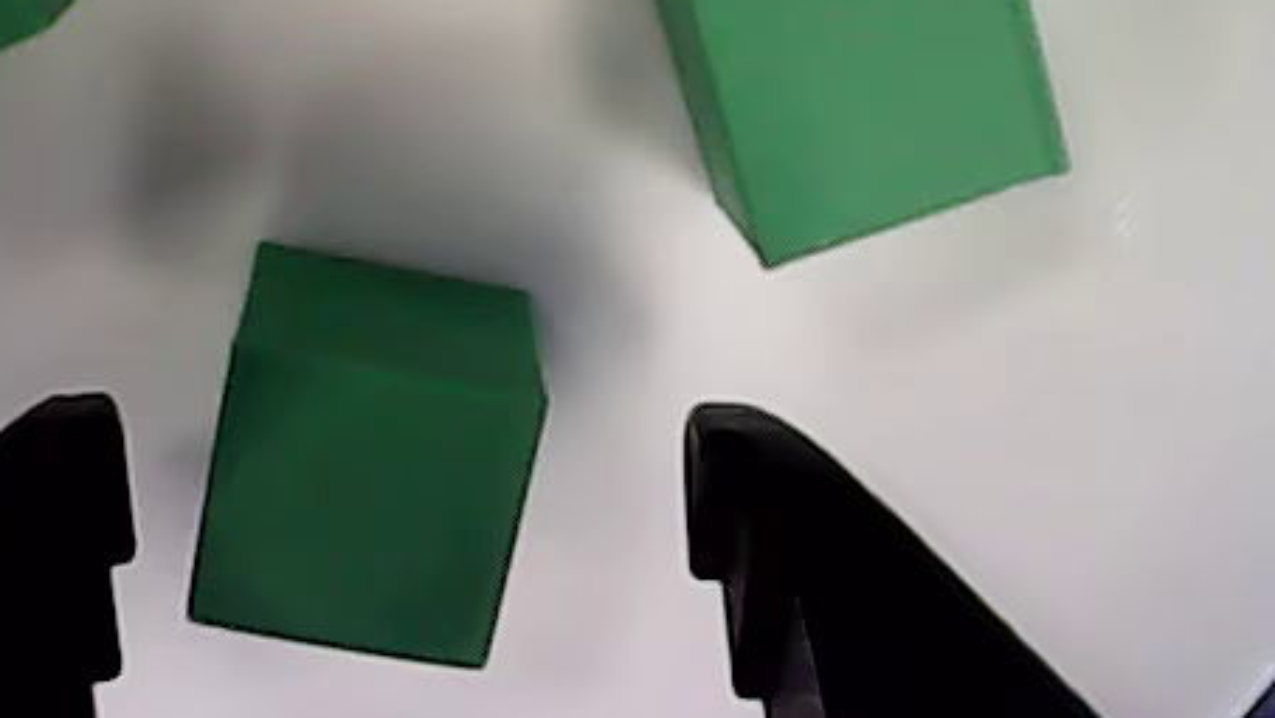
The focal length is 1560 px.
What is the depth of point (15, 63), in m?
0.11
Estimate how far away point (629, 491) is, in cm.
11.9
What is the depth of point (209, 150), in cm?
11.1
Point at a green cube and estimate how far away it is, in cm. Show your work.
Pixel: (384, 392)
Opposite edges: (216, 430), (524, 487)
Span in pixels = sqrt((524 - 216)^2 + (487 - 430)^2) = 313 px
True span ≈ 2.0 cm
Depth = focal length * true span / span in pixels = 1560 * 2.0 / 313 = 10.0 cm
